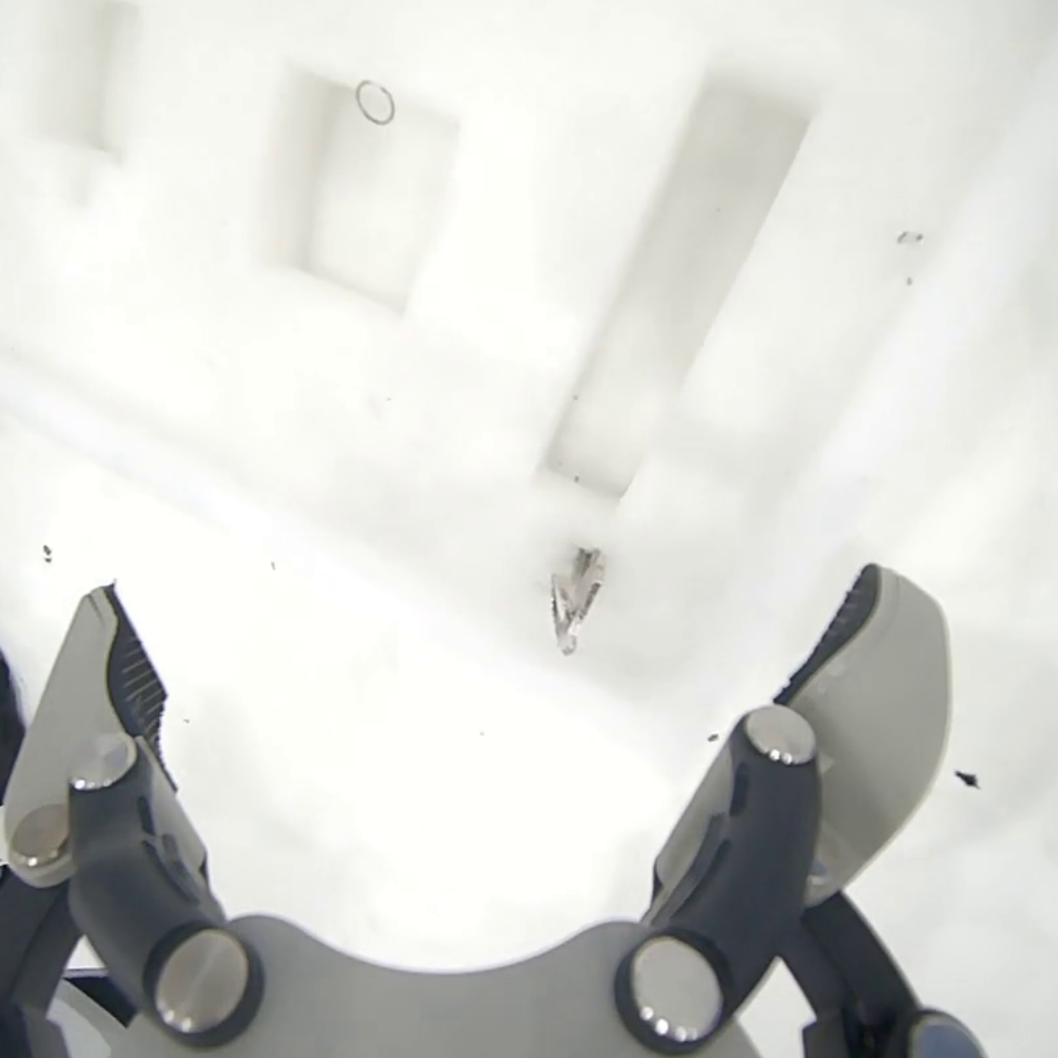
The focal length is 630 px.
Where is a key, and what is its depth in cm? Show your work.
Location: (575, 594)
Edge pixels: (555, 632), (590, 548)
Size in pixels = √((590 - 555)² + (632 - 548)²) = 91 px
Real size ≈ 2.5 cm
Depth = focal length · real size / size in pixels = 630 · 2.5 / 91 = 17.3 cm
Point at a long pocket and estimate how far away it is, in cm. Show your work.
Location: (682, 277)
Edge pixels: (588, 490), (760, 92)
Size in pixels = √((760 - 588)² + (490 - 92)²) = 434 px
Real size ≈ 9.2 cm
Depth = focal length · real size / size in pixels = 630 · 9.2 / 434 = 13.4 cm
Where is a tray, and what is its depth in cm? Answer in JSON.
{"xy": [169, 408], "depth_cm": 19.7}
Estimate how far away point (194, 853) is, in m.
0.080
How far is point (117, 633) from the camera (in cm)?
10.6
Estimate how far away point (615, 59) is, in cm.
12.9
